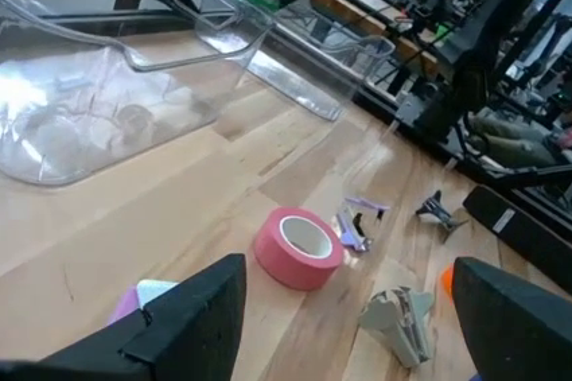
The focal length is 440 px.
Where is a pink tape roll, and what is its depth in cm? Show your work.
Pixel: (296, 245)
Opposite edges: (265, 221), (330, 276)
Apparent size = √((330 - 265)² + (276 - 221)²) = 85 px
Physical size ≈ 6.1 cm
Distance from the camera = focal length × physical size / apparent size = 440 × 6.1 / 85 = 31.6 cm
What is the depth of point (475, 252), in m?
0.50
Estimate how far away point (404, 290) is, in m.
0.33
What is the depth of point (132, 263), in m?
0.26
